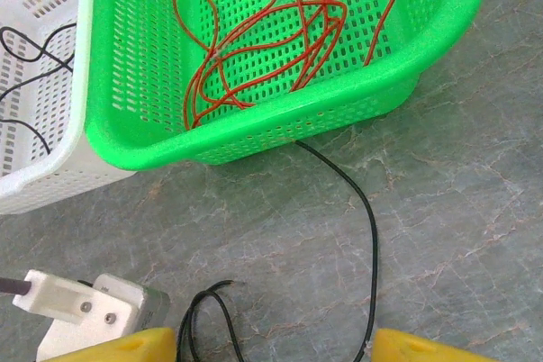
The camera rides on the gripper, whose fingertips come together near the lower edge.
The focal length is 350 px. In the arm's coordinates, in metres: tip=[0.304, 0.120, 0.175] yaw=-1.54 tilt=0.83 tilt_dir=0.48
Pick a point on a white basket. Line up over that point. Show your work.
White basket: at (24, 179)
Where the gripper would land: (379, 325)
Error right in the image ≈ -0.223 m
Error up in the image ≈ 0.102 m
Image right, in the arm's axes = (cos(yaw), sin(yaw)) = (cos(-1.54), sin(-1.54)) = (0.031, -1.000)
Image up, in the arm's axes = (-sin(yaw), cos(yaw)) = (1.000, 0.031)
Move = error right * image right + error up * image up = -0.223 * (0.031, -1.000) + 0.102 * (1.000, 0.031) = (0.095, 0.226) m
Target = tip + move = (0.304, 0.120) + (0.095, 0.226) = (0.399, 0.346) m
Length of the move = sqrt(0.095^2 + 0.226^2) = 0.245 m
Lined up before moving (within 0.02 m)? 0.245 >= 0.02, so no
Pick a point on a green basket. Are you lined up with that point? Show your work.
Green basket: at (145, 60)
Where the gripper would land: (379, 325)
Error right in the image ≈ -0.168 m
Error up in the image ≈ 0.220 m
Image right, in the arm's axes = (cos(yaw), sin(yaw)) = (cos(-1.54), sin(-1.54)) = (0.031, -1.000)
Image up, in the arm's axes = (-sin(yaw), cos(yaw)) = (1.000, 0.031)
Move = error right * image right + error up * image up = -0.168 * (0.031, -1.000) + 0.220 * (1.000, 0.031) = (0.215, 0.175) m
Target = tip + move = (0.304, 0.120) + (0.215, 0.175) = (0.519, 0.295) m
Length of the move = sqrt(0.215^2 + 0.175^2) = 0.277 m
Lined up (within 0.02 m)? 0.277 >= 0.02, so no
